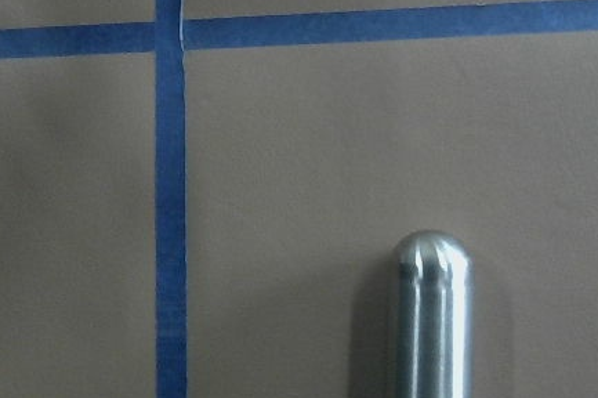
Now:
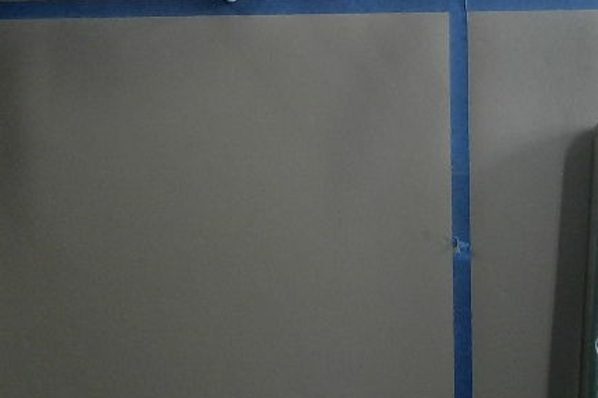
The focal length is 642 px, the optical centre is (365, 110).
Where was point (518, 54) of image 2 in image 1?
[270, 121]
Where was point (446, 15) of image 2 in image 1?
[151, 58]
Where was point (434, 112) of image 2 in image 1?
[128, 224]
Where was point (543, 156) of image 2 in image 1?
[315, 303]
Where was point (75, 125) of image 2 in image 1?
out of view
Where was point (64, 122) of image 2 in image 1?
out of view
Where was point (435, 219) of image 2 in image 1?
out of view
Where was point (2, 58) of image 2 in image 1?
out of view
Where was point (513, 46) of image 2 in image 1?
[260, 107]
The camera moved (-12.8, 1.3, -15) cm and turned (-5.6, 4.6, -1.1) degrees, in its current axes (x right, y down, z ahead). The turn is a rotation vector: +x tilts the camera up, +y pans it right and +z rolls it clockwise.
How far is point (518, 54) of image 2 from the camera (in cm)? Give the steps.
Same point in image 1: (270, 121)
Lens distortion: small
Without the rotation = (270, 121) rotated by (5.6, -4.6, 1.1) degrees = (217, 55)
Parallax in x = 217 − 518 = -301 px
Pixels from centre = 217 − 365 = -148 px
Depth = (focal length × move right − pixels from centre × move ahead) / parallax = (642 × (-12.8) − (-148) × (-15)) / (-301) = (-8217.6 − 2220) / (-301) = -10437.6 / (-301) = 34.7 cm
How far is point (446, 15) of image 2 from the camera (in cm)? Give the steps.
Same point in image 1: (151, 58)
Lens distortion: small
Without the rotation = (151, 58) rotated by (5.6, -4.6, 1.1) degrees = (90, -13)
Parallax in x = 90 − 446 = -356 px
Pixels from centre = 90 − 365 = -275 px
Depth = (focal length × move right − pixels from centre × move ahead) / parallax = (642 × (-12.8) − (-275) × (-15)) / (-356) = (-8217.6 − 4125) / (-356) = -12342.6 / (-356) = 34.7 cm
